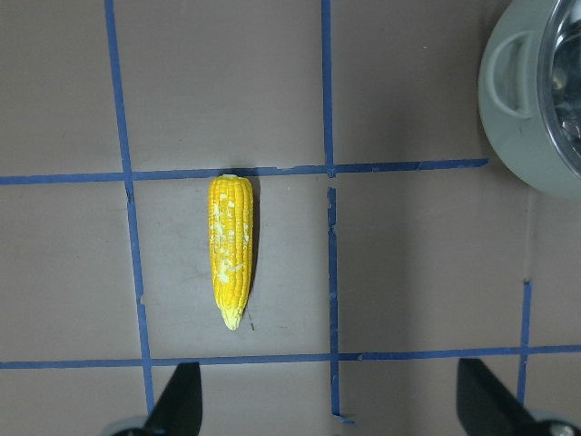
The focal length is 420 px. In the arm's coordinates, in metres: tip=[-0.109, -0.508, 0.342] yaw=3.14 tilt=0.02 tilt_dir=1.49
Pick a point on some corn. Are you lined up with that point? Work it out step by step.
Corn: pixel (231, 191)
Going straight down, the gripper lands at: (305, 229)
Offset right in the picture ~ -0.080 m
Offset up in the picture ~ 0.051 m
Picture right, in the arm's axes = (cos(yaw), sin(yaw)) = (cos(3.14), sin(3.14)) = (-1.000, 0.002)
Picture up, in the arm's axes = (-sin(yaw), cos(yaw)) = (-0.002, -1.000)
Move = offset right * picture right + offset up * picture up = -0.080 * (-1.000, 0.002) + 0.051 * (-0.002, -1.000) = (0.080, -0.051) m
New position = tip + move = (-0.109, -0.508) + (0.080, -0.051) = (-0.029, -0.559) m
Distance to move = sqrt(0.080**2 + (-0.051)**2) = 0.095 m
Lined up (within 0.02 m)? 0.095 >= 0.02, so no
